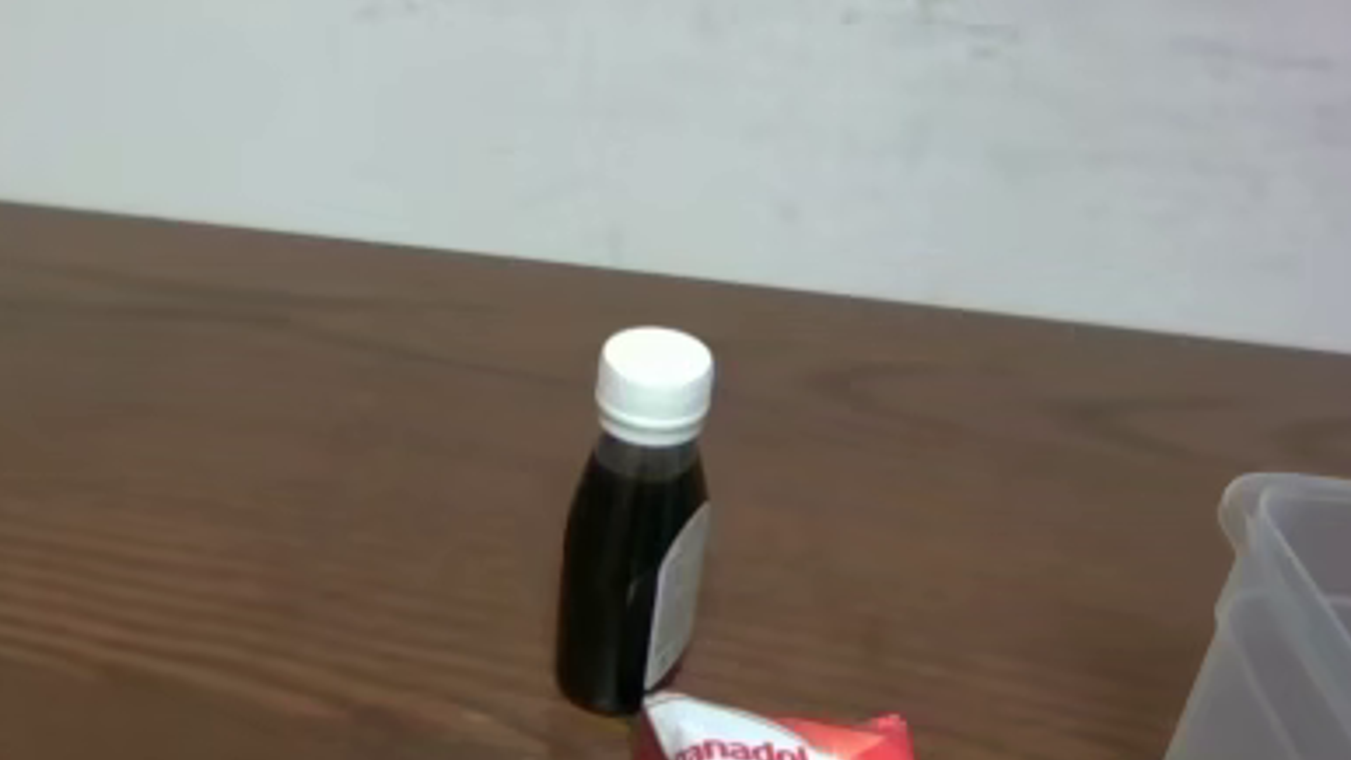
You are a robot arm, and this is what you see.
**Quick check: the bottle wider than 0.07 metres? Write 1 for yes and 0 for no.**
0

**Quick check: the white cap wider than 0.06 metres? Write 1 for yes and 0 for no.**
0

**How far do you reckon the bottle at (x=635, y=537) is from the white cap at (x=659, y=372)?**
0.048 metres.

